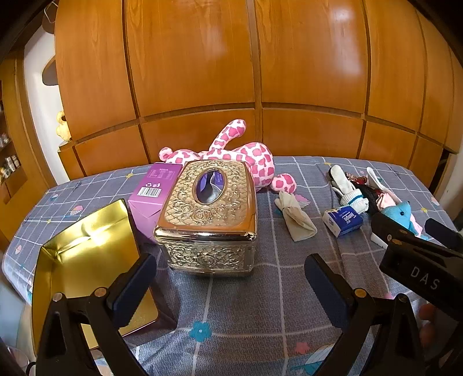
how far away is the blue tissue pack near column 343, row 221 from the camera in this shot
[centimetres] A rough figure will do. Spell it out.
Twenty-six centimetres.
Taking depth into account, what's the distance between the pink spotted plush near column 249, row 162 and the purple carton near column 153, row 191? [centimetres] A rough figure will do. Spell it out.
Seventeen centimetres.
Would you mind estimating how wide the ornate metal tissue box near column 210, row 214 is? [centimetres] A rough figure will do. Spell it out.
Twelve centimetres.
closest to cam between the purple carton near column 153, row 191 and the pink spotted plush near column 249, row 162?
The purple carton.
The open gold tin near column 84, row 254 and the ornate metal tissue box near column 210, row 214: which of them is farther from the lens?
The open gold tin.
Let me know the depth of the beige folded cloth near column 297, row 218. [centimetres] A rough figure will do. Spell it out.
Twenty-eight centimetres.
